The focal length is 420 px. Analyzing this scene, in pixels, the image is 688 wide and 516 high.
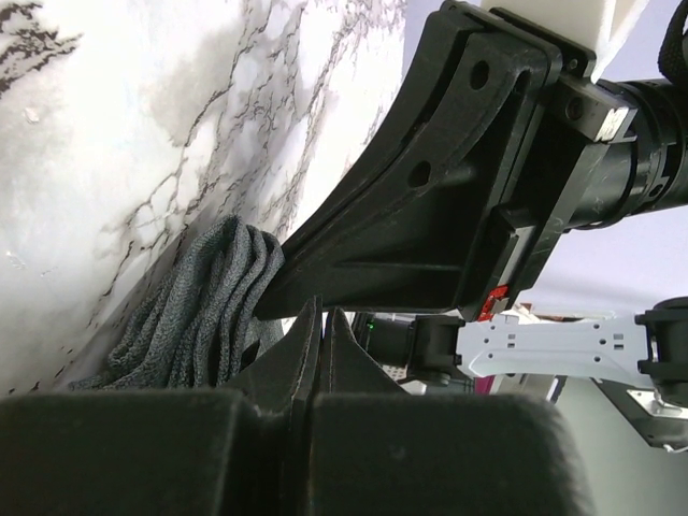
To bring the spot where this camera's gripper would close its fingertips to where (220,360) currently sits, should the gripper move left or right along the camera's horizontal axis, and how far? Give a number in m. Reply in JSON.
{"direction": "left", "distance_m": 0.029}

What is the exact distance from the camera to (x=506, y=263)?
14.9 centimetres

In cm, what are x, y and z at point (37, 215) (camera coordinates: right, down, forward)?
(-6.5, -1.0, 8.7)

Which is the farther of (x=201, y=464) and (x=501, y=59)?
(x=501, y=59)

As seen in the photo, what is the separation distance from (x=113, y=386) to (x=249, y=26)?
137mm

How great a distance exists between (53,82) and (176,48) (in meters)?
0.04

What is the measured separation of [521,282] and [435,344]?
385 mm

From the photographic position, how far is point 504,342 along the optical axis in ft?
1.57

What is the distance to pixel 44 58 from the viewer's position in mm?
84

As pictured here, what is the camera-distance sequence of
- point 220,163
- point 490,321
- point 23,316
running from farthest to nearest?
point 490,321 → point 220,163 → point 23,316

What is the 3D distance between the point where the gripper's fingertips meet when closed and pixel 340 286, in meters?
0.02

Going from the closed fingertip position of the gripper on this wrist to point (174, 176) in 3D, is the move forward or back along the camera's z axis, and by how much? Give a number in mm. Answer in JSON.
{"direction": "back", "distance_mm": 18}

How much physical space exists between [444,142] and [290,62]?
4.56 inches

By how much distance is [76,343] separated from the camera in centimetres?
10.3

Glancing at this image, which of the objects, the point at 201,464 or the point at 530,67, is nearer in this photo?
the point at 201,464

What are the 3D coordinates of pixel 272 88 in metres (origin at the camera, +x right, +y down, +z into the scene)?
(-0.034, -0.080, 0.191)

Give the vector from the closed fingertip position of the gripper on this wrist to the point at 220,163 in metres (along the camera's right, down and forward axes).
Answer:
(-0.041, -0.056, 0.009)

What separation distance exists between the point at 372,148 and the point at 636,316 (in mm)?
383

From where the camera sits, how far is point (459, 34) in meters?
0.13

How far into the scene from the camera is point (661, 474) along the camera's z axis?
140.2 centimetres

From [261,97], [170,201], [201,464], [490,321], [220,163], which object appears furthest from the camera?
[490,321]

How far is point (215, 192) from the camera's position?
15.7 cm

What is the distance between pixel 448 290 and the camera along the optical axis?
16.9 cm

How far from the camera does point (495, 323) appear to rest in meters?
0.50

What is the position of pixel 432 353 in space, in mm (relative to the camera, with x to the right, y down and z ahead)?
(107, 112, 525)

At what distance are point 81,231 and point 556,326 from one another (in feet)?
1.52
